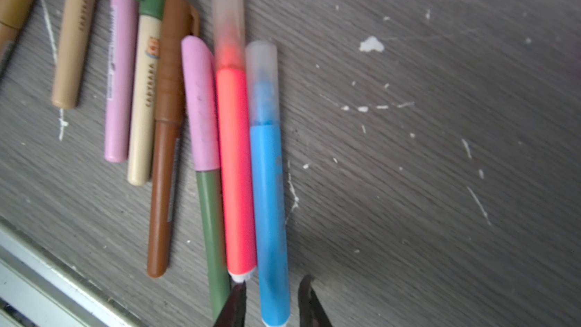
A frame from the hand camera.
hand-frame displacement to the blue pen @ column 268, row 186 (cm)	0.2 to the left / 2.7 up / 3.3 forward
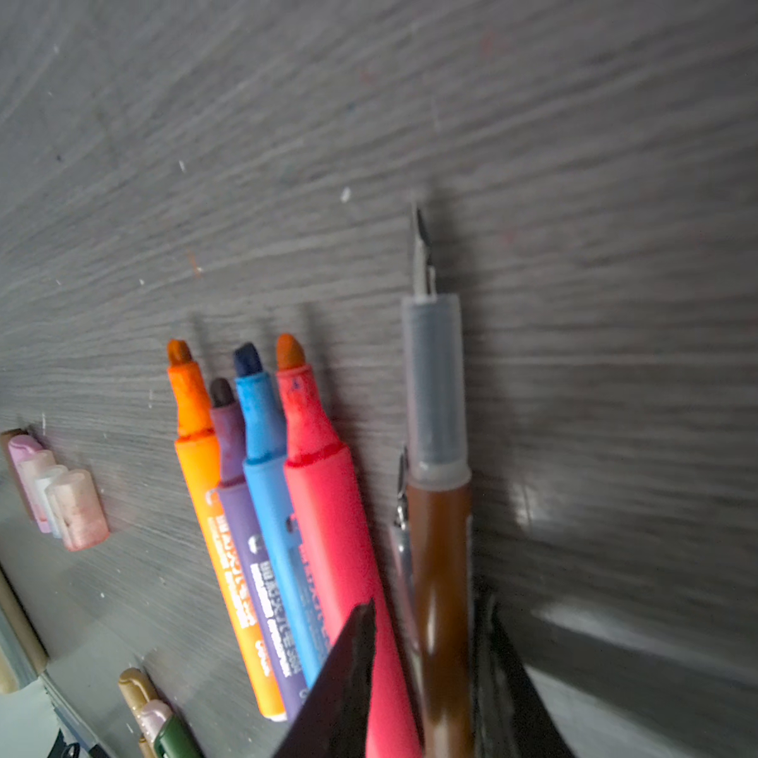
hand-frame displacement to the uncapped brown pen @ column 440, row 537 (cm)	0.3 to the right / 2.7 up / 0.2 back
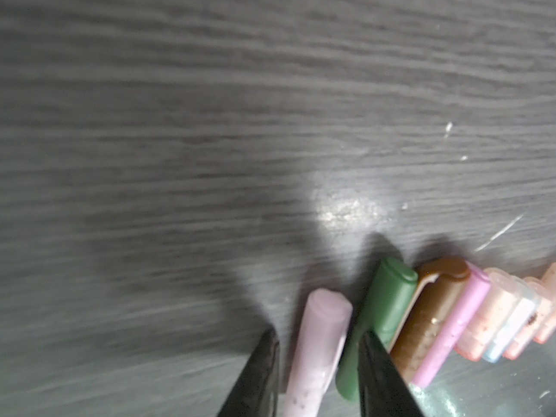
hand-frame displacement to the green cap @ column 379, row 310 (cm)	2.1 to the right / 1.3 up / 0.4 forward
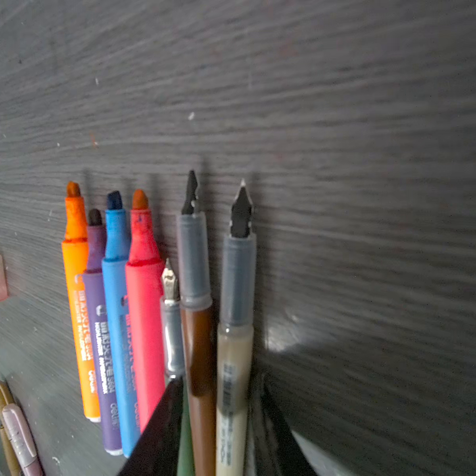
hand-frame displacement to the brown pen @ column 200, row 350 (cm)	0.5 to the left / 1.4 up / 0.5 forward
